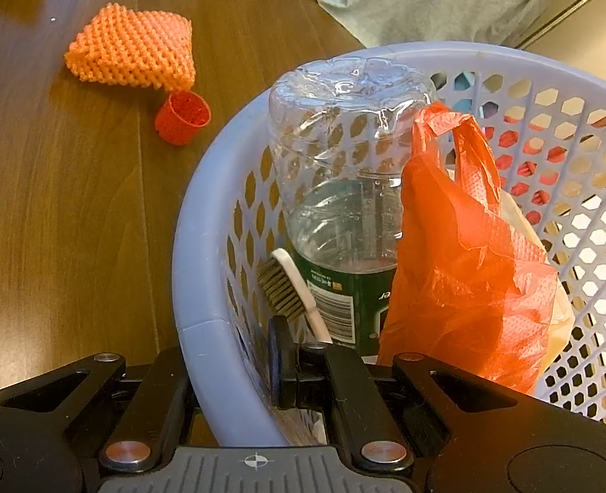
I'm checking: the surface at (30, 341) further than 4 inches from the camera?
Yes.

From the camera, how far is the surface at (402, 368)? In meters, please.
0.087 meters.

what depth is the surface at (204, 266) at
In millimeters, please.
About 99 millimeters from the camera.

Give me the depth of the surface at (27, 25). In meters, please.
0.242 meters, roughly.

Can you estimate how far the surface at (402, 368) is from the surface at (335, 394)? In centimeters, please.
roughly 1.6 centimeters

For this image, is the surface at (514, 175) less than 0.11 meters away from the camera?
No.

